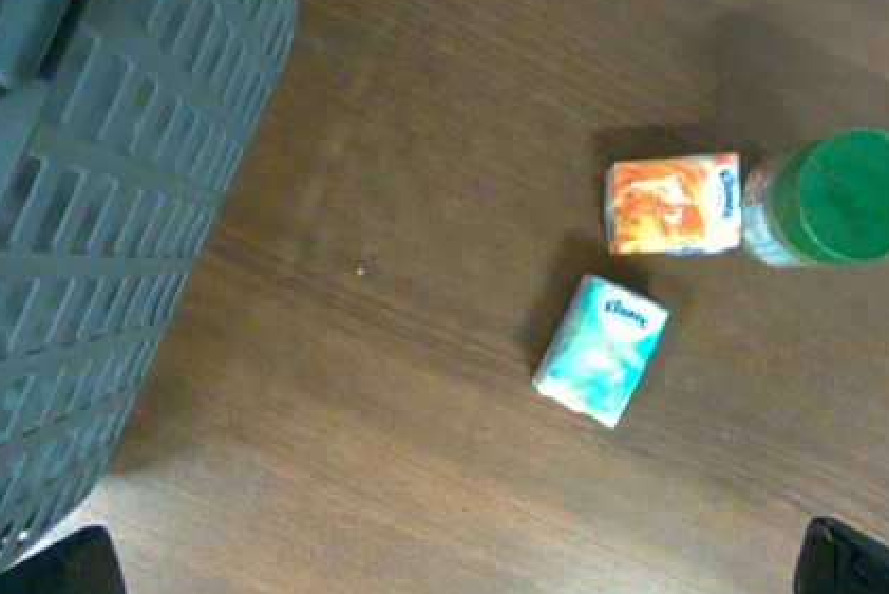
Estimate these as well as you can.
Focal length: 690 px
Prompt: Is the crinkled packet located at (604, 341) too wide to fit in a gripper that opens to 5 in?
Response: No

Prompt: Camera stays still; the crinkled packet moves. Right or left to be horizontally centred?
Response: Left

